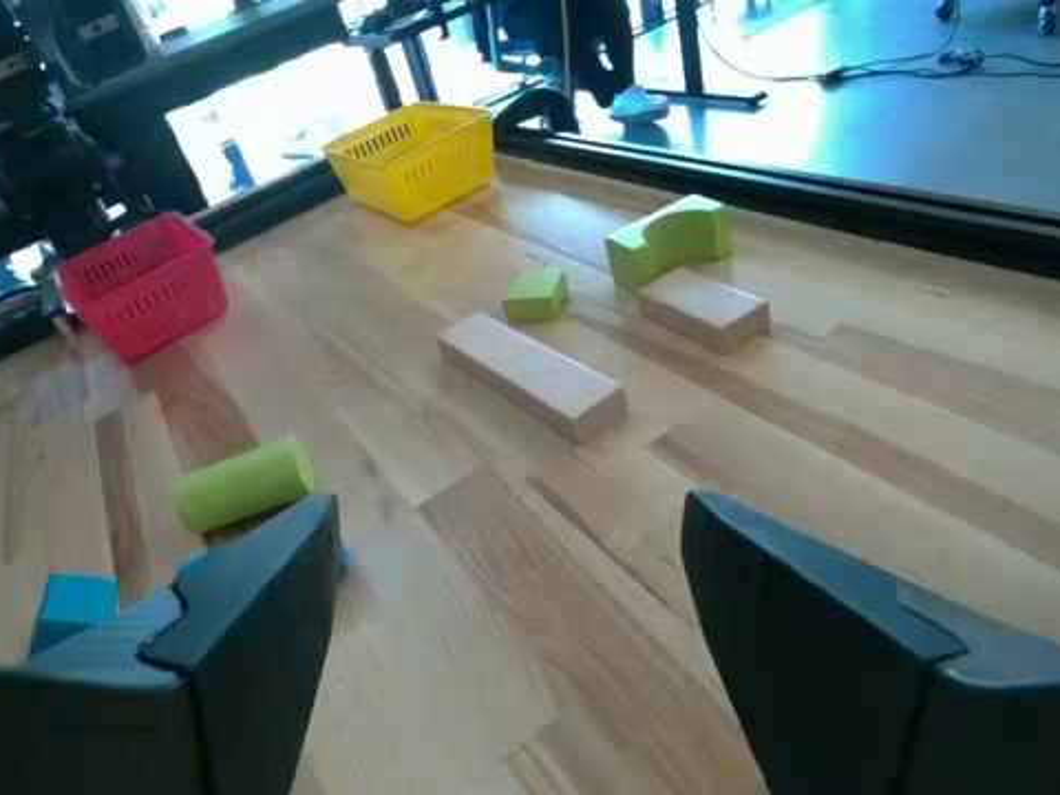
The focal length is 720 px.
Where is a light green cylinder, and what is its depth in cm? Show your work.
Pixel: (257, 482)
Endpoints: (177, 511), (309, 462)
Apparent size = √((309 - 177)² + (511 - 462)²) = 141 px
True size ≈ 6.5 cm
Depth = focal length × true size / apparent size = 720 × 6.5 / 141 = 33.2 cm
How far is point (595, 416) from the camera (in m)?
0.31
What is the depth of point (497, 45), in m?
3.43
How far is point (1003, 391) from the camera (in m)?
0.27
